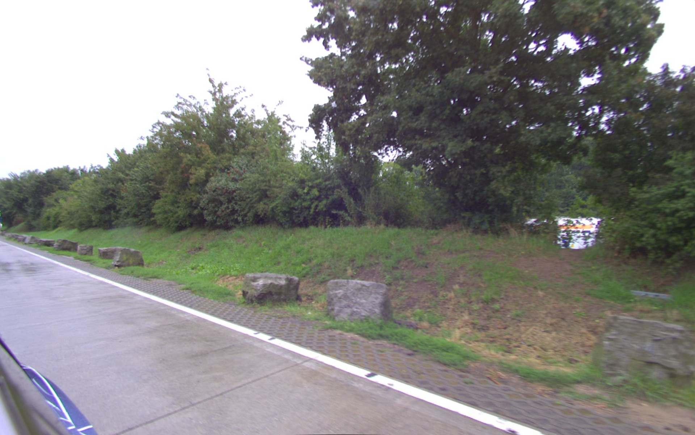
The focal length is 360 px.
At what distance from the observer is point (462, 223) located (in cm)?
908

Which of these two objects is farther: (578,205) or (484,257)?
(578,205)

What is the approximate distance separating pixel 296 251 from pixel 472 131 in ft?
19.2

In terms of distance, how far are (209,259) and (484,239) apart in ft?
29.8

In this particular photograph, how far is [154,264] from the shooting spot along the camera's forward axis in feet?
47.2

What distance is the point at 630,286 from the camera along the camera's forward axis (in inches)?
232

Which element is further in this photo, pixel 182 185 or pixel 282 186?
pixel 182 185

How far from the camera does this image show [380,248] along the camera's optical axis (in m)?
8.99

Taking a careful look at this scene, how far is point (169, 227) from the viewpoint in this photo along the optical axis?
1904 centimetres

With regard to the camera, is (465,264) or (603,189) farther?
(603,189)

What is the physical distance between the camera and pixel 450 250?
8.02 meters

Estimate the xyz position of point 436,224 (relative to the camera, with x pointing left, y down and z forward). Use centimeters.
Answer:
(-256, 22, 978)

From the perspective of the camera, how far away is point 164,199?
1900cm

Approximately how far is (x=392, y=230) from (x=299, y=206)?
384 cm

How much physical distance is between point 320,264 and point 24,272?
30.5 ft

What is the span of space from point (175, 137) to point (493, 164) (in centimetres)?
1542

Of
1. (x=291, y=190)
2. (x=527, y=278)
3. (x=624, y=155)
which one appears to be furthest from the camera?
(x=291, y=190)

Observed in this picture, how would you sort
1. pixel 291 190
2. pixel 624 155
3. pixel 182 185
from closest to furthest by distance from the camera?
pixel 624 155 < pixel 291 190 < pixel 182 185

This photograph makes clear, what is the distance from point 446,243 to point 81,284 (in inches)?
345

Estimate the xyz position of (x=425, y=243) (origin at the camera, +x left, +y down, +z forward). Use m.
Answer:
(-1.95, 0.62, 8.47)

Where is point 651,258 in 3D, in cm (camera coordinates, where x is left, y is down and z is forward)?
(-558, 73, 651)

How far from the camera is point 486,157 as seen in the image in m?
8.23

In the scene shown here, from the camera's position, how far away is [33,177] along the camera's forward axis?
5963 centimetres
